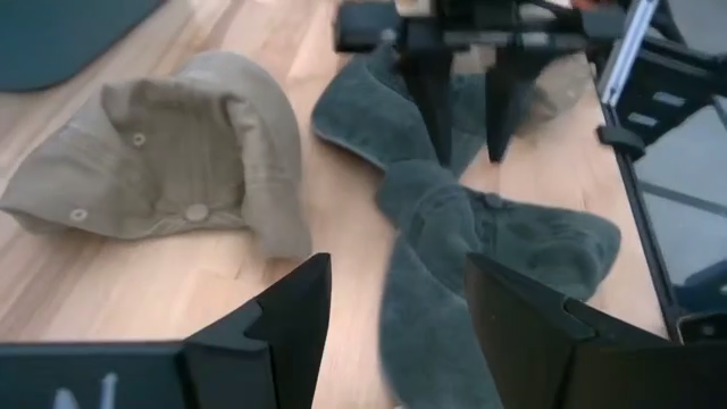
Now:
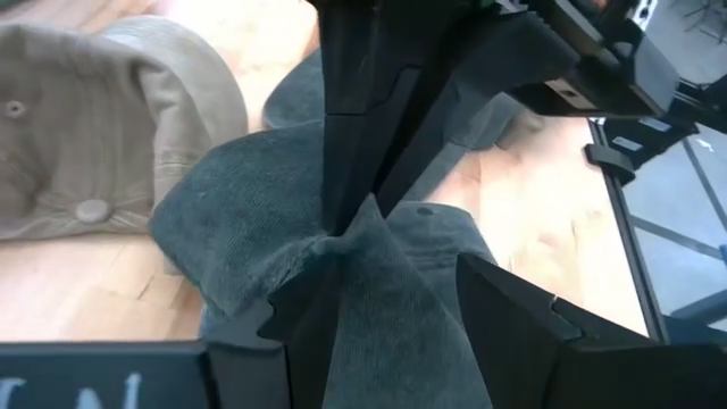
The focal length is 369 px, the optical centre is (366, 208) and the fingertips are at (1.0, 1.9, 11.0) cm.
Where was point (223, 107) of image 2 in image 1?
[281, 122]
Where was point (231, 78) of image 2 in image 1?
[283, 96]
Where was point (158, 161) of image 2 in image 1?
[247, 172]
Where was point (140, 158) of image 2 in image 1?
[223, 170]
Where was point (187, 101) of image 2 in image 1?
[262, 123]
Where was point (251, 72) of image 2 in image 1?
[296, 86]
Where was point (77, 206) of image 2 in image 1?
[187, 209]
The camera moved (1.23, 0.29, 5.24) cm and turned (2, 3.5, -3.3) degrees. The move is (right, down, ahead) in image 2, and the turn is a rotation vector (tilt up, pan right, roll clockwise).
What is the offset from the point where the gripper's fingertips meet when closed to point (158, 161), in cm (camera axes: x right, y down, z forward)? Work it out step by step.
Same point in image 1: (247, 172)
Lens distortion: small
Corrected for the turn = (247, 172) rotated by (-2, -3.5, 3.3) degrees = (224, 177)
Parallax in x = 224 − 158 = 66 px
Pixels from centre = 224 − 366 = -142 px
Depth = (focal length × move right − pixels from centre × move ahead) ÷ parallax = (369 × 1.23 − (-142) × 5.24) ÷ 66 = (453.87 − (-744.08)) ÷ 66 = 1197.95 ÷ 66 = 18.2 cm
Right of the camera = (x − centre x) × depth ÷ focal length = (158 − 366) × 18.2 ÷ 369 = -10.3 cm
Down from the camera = (y − centre y) × depth ÷ focal length = (161 − 208) × 18.2 ÷ 369 = -2.3 cm
Offset = (right, down, depth) − fingertips = (-10.3, -2.3, 18.2) − (1.0, 1.9, 11.0) = (-11.3, -4.2, 7.2) cm
Between the fingers? no
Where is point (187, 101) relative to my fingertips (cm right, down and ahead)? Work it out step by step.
Same point in image 1: (262, 123)
Lens distortion: small
Corrected for the turn = (262, 123) rotated by (-2, -3.5, 3.3) degrees = (243, 128)
Parallax in x = 243 − 187 = 56 px
Pixels from centre = 243 − 366 = -123 px
Depth = (focal length × move right − pixels from centre × move ahead) ÷ parallax = (369 × 1.23 − (-123) × 5.24) ÷ 56 = (453.87 − (-644.52)) ÷ 56 = 1098.39 ÷ 56 = 19.6 cm
Right of the camera = (x − centre x) × depth ÷ focal length = (187 − 366) × 19.6 ÷ 369 = -9.5 cm
Down from the camera = (y − centre y) × depth ÷ focal length = (101 − 208) × 19.6 ÷ 369 = -5.7 cm
Offset = (right, down, depth) − fingertips = (-9.5, -5.7, 19.6) − (1.0, 1.9, 11.0) = (-10.5, -7.6, 8.6) cm
Between the fingers? no
